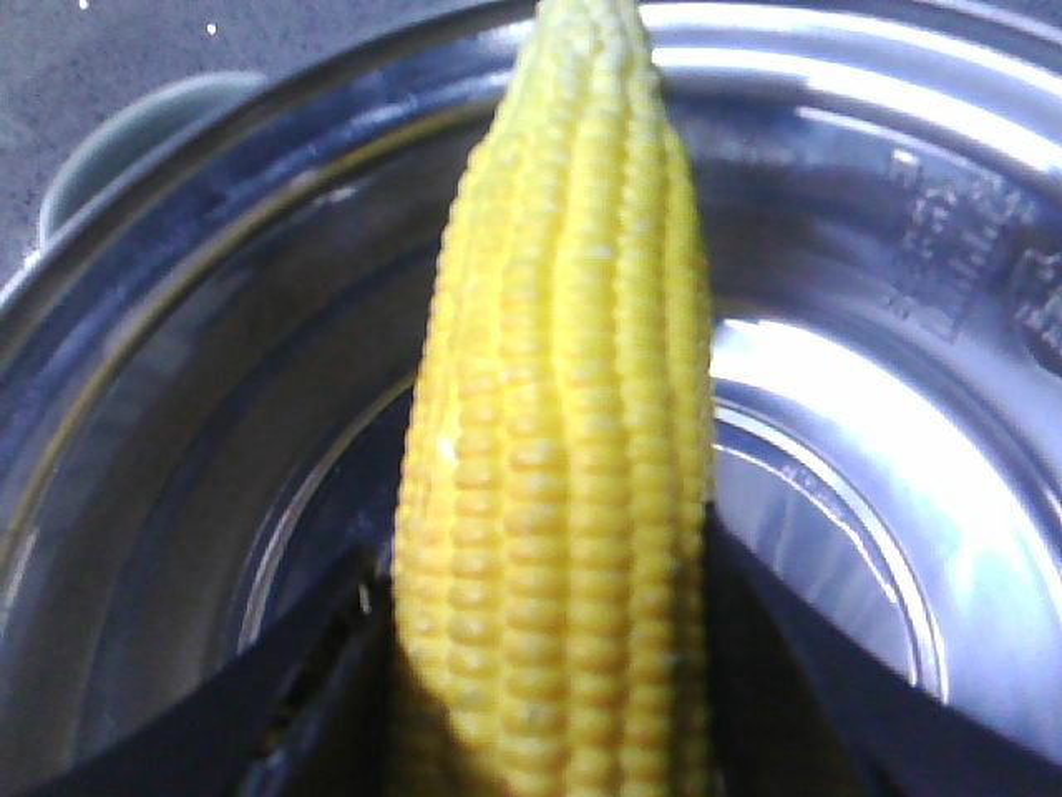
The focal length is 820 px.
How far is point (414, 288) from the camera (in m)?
0.205
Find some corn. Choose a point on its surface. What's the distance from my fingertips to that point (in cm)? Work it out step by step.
Where the fingertips would meet: at (546, 603), depth ≈ 11.7 cm
Corn: at (555, 490), depth ≈ 10.0 cm
Ahead = object depth - fingertip depth = 10.0 - 11.7 = -1.7 cm
Right of the fingertips ≈ 0.1 cm
Down from the fingertips ≈ -1.8 cm
Straight-line distance = √(ahead² + right² + down²) = √((-1.7)² + 0.1² + (-1.8)²) = 2.5 cm
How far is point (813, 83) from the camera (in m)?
0.162
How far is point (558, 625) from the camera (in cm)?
9.6
